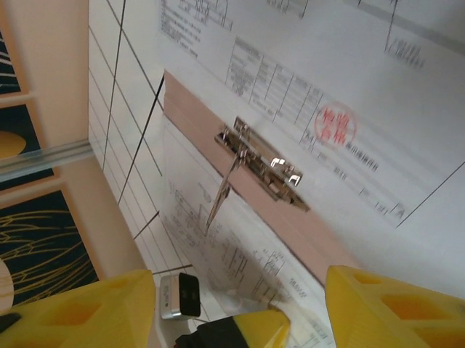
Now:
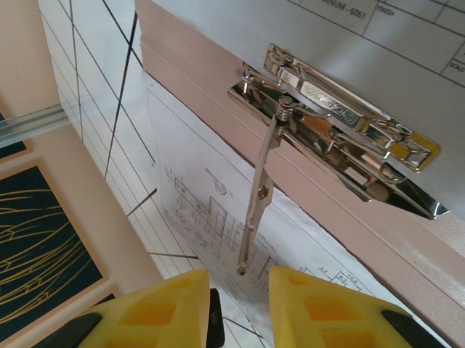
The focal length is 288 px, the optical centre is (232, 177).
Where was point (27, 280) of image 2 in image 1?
[38, 292]
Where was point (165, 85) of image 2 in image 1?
[177, 124]
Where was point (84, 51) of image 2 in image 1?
[119, 97]
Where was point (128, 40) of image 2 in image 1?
[155, 93]
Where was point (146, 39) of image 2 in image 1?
[168, 95]
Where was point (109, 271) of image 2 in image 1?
hidden
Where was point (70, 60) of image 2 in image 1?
[106, 103]
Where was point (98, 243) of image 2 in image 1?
[105, 263]
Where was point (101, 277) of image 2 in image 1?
hidden
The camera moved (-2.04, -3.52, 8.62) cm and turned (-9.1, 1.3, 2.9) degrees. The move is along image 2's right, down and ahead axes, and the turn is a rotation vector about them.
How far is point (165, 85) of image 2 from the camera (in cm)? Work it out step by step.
Match in image 1: (177, 124)
Lens distortion: small
Corrected for the turn = (177, 124) rotated by (9.1, -1.3, -2.9) degrees = (164, 78)
Disparity in y = 78 - 85 = -7 px, too small to triangulate
Estimated depth ≈ 20.8 cm
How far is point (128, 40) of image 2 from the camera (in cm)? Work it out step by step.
Match in image 1: (155, 93)
Lens distortion: small
Corrected for the turn = (155, 93) rotated by (9.1, -1.3, -2.9) degrees = (137, 44)
Disparity in x = 137 - 128 = 9 px, too small to triangulate
Estimated depth ≈ 22.2 cm
